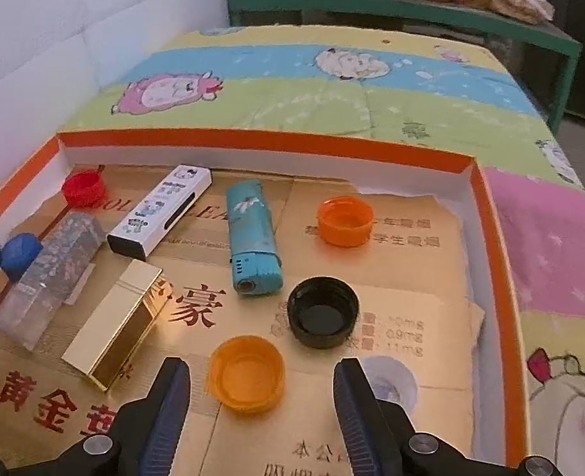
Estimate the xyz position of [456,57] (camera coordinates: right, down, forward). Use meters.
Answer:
(0.224, -0.245, 0.464)

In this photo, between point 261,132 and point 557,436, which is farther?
point 261,132

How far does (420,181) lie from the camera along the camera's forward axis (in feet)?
0.765

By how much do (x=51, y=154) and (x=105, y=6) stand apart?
0.275 metres

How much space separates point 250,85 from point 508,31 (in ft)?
2.191

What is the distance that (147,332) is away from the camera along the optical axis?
6.65 inches

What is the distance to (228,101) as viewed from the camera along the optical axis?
352 millimetres

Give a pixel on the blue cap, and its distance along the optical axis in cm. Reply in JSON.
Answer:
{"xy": [22, 252], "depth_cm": 19.2}

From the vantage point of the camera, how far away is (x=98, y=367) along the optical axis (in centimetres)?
14.2

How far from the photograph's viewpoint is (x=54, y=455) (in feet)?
0.411

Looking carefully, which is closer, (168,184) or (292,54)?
(168,184)

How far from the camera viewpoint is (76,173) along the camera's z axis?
275 millimetres

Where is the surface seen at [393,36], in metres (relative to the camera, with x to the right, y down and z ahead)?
(0.155, -0.302, 0.526)

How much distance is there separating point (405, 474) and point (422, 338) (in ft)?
0.324

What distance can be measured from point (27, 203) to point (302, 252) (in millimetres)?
200

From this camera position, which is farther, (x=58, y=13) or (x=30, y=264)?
(x=58, y=13)

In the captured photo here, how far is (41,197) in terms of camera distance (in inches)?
9.89

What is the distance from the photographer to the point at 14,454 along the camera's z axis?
0.122m
